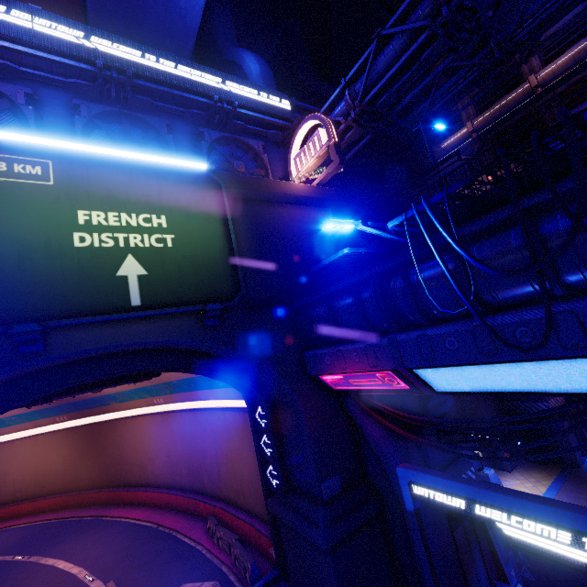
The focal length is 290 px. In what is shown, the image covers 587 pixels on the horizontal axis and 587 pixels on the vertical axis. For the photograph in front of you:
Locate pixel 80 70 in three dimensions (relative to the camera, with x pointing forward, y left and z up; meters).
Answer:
(12.23, 8.88, 9.30)

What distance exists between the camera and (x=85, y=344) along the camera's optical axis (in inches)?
351

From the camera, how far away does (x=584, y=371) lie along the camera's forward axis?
18.7 feet

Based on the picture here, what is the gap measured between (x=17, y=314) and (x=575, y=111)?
850 inches

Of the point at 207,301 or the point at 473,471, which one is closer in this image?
the point at 207,301

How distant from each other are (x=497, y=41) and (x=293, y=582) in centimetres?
2928

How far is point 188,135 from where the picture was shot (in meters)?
16.3

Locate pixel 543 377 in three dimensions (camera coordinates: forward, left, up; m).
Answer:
(6.35, -5.41, -1.82)

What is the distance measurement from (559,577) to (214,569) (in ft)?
59.0

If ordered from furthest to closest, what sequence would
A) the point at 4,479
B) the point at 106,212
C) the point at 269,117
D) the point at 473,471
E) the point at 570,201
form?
the point at 4,479
the point at 269,117
the point at 473,471
the point at 106,212
the point at 570,201

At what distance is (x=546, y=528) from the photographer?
490 cm

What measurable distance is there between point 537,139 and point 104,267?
10553mm

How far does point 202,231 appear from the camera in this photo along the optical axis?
11195 millimetres

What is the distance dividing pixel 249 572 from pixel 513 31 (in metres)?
31.0

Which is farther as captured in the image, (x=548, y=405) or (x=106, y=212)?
(x=548, y=405)

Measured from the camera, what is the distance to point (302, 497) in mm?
12547

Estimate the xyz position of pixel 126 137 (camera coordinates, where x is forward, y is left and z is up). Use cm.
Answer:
(1375, 784, 733)

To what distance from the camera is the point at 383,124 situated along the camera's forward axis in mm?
16125

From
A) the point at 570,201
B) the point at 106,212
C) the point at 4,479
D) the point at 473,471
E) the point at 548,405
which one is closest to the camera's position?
the point at 570,201

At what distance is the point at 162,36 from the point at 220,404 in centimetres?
2914

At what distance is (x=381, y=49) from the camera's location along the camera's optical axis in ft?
97.6

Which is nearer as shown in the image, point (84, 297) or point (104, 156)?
point (84, 297)

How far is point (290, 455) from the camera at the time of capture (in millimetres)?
13203
